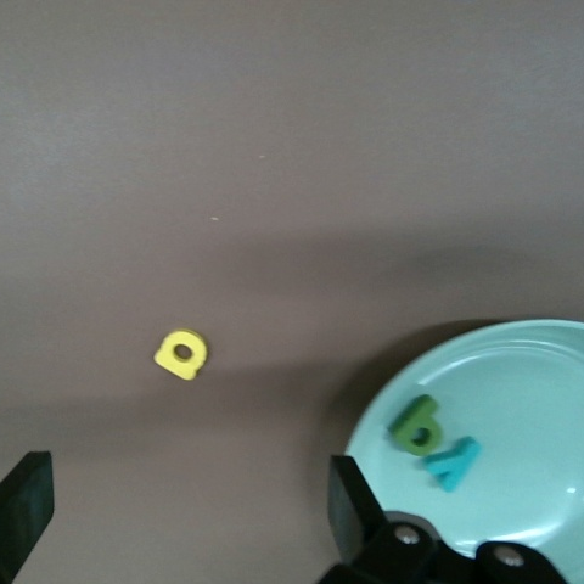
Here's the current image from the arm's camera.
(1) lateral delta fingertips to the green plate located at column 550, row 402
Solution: right 19.6 centimetres
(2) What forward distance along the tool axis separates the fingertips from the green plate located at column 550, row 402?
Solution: approximately 9.8 centimetres
